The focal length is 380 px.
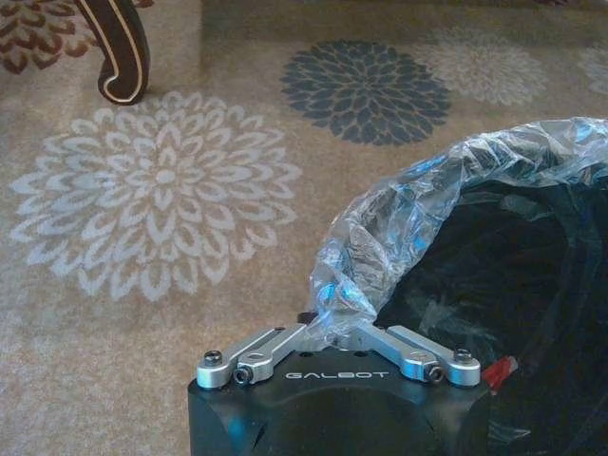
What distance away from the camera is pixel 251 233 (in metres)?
0.58

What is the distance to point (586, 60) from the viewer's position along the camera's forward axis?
1.00m

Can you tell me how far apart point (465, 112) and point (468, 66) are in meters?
0.19

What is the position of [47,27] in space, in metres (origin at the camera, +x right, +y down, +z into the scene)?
(-0.572, -0.456, 0.821)

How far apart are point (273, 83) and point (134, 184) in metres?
0.37

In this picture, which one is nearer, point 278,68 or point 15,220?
point 15,220

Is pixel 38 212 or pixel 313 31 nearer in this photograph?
pixel 38 212

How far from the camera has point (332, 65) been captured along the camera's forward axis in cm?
85.8

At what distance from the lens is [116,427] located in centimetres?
42.1

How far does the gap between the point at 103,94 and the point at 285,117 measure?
34.4 centimetres

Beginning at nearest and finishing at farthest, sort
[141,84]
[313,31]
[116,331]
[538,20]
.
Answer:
[116,331], [141,84], [313,31], [538,20]

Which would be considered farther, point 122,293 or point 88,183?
point 88,183

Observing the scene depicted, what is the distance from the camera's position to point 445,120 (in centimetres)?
79.1

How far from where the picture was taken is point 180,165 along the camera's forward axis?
643 mm

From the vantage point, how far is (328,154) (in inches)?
27.43

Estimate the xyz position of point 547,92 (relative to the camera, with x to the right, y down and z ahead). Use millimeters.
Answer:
(581, -339, 892)

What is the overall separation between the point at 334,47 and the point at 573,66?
0.63 meters

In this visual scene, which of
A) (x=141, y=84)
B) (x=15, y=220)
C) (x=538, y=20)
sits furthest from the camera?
(x=538, y=20)

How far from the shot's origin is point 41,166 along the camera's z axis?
2.004ft

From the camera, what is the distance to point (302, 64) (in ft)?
2.78

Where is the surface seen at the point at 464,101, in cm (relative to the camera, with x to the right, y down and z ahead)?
(35.4, -29.7, 83.5)

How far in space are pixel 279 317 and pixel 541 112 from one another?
76.5cm

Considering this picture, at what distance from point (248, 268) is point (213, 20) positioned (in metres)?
0.69
